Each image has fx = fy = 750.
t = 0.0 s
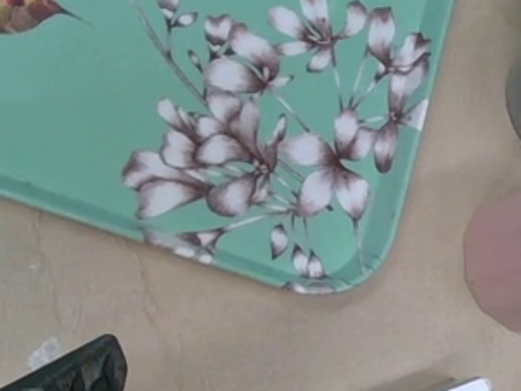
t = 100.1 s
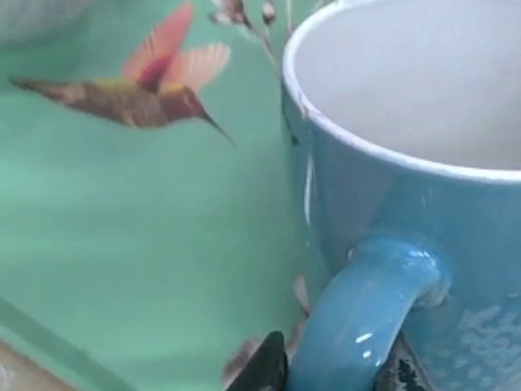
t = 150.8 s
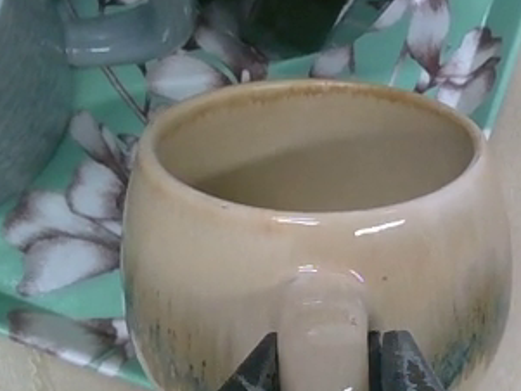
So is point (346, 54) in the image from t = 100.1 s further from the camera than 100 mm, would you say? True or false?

True.

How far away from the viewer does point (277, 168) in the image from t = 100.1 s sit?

260 mm.

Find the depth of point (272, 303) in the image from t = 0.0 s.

376 mm.

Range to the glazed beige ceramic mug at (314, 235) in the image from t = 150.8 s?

148 mm.

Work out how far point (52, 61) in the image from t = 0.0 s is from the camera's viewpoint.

371 mm.

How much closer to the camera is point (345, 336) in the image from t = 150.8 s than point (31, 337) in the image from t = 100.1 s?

78 mm.

